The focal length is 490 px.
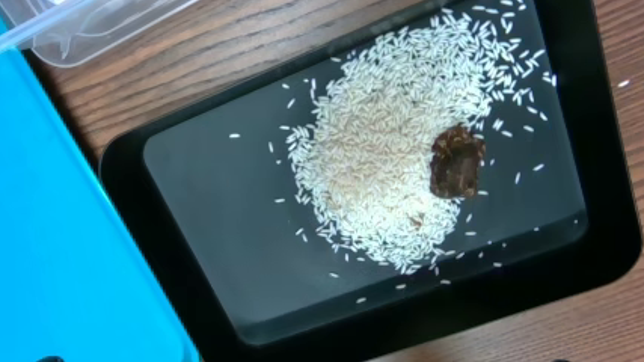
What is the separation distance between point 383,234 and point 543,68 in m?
0.136

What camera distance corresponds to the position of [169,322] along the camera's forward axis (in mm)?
342

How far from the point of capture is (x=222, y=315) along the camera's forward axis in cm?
33.9

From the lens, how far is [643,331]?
34.3 centimetres

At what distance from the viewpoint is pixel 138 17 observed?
0.281 metres

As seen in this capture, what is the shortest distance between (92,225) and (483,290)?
26.4 centimetres

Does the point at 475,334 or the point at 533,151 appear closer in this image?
the point at 533,151

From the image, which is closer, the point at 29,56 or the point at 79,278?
the point at 29,56

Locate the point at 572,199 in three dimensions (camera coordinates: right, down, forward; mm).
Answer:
(158, 12, 313)

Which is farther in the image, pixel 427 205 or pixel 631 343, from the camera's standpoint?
pixel 631 343

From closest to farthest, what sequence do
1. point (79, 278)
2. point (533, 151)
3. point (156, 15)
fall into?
point (156, 15)
point (533, 151)
point (79, 278)

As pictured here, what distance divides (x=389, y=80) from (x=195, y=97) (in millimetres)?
117

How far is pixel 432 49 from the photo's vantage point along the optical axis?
0.286 m

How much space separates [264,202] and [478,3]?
17.1cm

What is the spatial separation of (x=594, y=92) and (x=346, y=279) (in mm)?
185

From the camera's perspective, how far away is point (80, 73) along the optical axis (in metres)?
0.295

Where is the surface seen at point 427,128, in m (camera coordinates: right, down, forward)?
(0.063, -0.031, 0.297)

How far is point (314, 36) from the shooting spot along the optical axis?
0.947 ft

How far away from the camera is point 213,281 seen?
334 millimetres

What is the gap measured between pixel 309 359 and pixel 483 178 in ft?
0.545

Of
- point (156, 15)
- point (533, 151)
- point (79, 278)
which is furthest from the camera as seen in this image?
point (79, 278)

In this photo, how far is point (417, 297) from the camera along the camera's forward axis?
33.3cm

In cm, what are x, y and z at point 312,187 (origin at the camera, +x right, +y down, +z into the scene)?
(-0.6, 0.5, 31.1)
